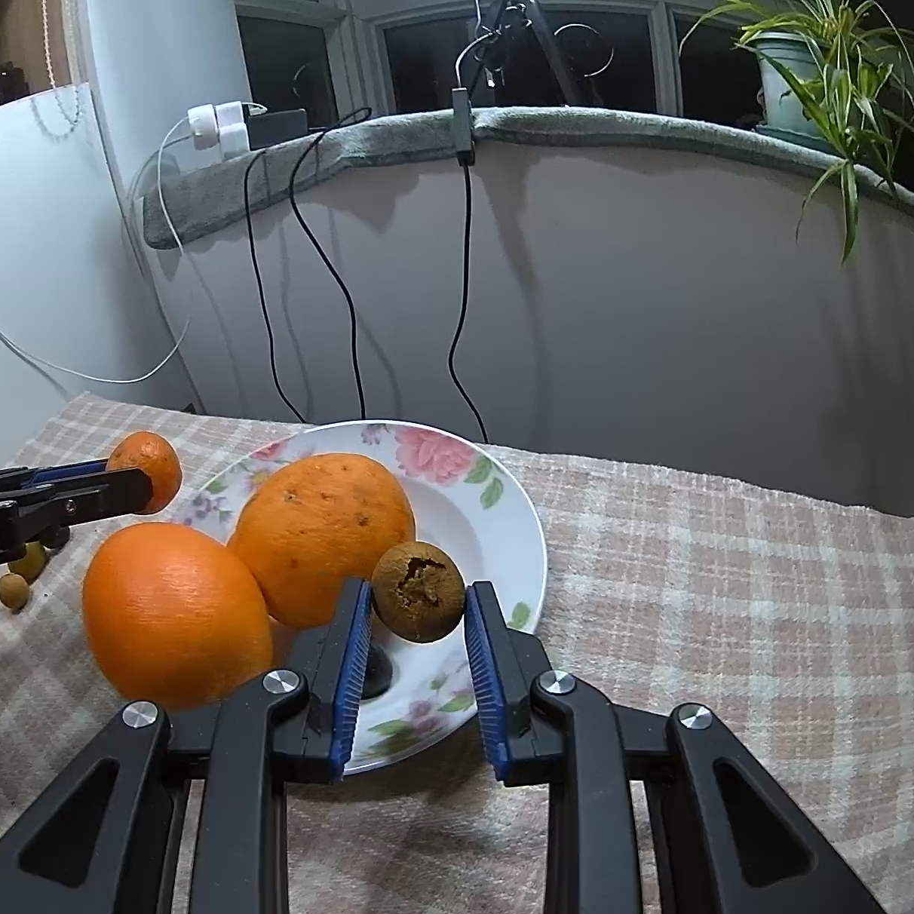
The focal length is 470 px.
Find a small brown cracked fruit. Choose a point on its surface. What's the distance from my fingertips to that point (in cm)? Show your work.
Where the fingertips would meet: pixel (416, 604), depth ≈ 12.9 cm
Small brown cracked fruit: pixel (417, 593), depth ≈ 11.1 cm
Forward = object depth - fingertip depth = 11.1 - 12.9 = -1.8 cm
Right of the fingertips ≈ 0.0 cm
Down from the fingertips ≈ -0.8 cm
Total distance = sqrt(forward^2 + right^2 + down^2) = sqrt((-1.8)^2 + 0.0^2 + (-0.8)^2) = 2.0 cm
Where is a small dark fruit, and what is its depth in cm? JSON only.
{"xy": [377, 672], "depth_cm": 16.1}
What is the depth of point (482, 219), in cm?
33.9
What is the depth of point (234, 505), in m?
0.229
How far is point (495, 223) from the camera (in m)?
0.338
